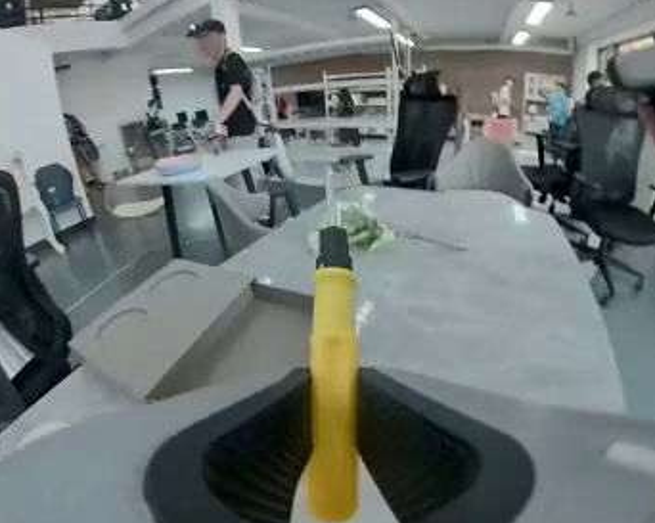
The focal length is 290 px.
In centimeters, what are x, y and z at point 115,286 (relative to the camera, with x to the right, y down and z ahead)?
(-153.0, 21.0, 184.4)

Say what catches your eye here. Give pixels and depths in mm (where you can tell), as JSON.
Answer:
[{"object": "yellow handle", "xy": [334, 389]}, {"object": "box", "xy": [198, 330], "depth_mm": 354}]

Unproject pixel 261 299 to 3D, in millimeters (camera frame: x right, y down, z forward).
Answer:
(-104, 61, 450)

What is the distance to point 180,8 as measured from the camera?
2777 millimetres

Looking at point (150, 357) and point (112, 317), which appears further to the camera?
point (112, 317)

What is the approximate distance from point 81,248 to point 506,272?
3356 millimetres

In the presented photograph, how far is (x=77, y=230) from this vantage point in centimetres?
263.3

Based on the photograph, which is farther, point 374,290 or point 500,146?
point 500,146

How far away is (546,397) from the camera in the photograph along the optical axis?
0.27 metres

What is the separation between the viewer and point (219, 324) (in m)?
0.38

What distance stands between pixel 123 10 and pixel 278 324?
20.383ft

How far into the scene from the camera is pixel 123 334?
0.34 m

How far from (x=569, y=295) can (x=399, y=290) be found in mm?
297

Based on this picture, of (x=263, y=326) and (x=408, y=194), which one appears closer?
(x=263, y=326)

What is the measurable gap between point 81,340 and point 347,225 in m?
0.49

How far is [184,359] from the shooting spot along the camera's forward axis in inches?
12.73

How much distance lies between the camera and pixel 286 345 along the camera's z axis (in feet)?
1.23

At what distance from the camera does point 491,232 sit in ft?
2.00
